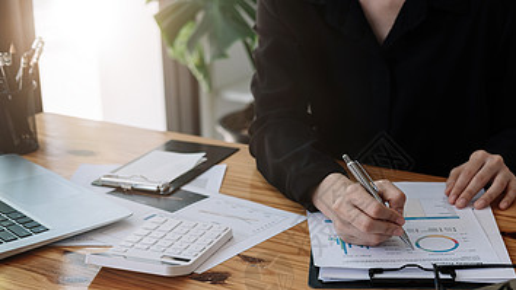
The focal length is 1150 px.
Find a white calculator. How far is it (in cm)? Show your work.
Location: (165, 247)
Edges: (86, 261), (231, 235)
Size in the image = sqrt((231 - 86)^2 + (261 - 235)^2) = 147 px
Physical size: about 17.0 cm
Depth = focal length * physical size / size in the image = 1150 * 17.0 / 147 = 133.0 cm
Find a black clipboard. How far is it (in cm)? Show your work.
Location: (384, 281)
Edges: (308, 279), (489, 284)
Size in the image = sqrt((489 - 308)^2 + (284 - 279)^2) = 181 px
Physical size: about 20.3 cm
Depth = focal length * physical size / size in the image = 1150 * 20.3 / 181 = 129.0 cm
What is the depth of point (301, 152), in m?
1.57
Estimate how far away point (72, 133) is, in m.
1.83
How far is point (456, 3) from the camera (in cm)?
169.1
